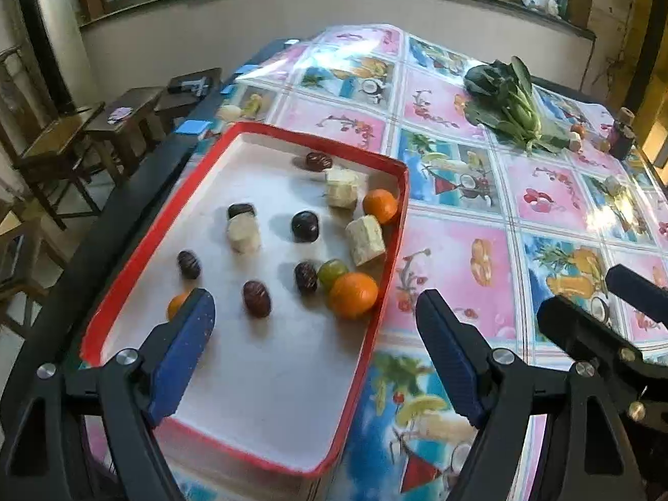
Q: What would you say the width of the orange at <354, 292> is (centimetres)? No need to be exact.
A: About 3 cm, judging by the image.
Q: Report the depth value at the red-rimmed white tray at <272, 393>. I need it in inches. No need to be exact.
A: Its depth is about 7 in.
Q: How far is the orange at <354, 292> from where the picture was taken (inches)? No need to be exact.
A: It's roughly 8 in from the lens.
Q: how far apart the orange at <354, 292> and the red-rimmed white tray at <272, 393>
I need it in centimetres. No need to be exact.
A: Roughly 9 cm.
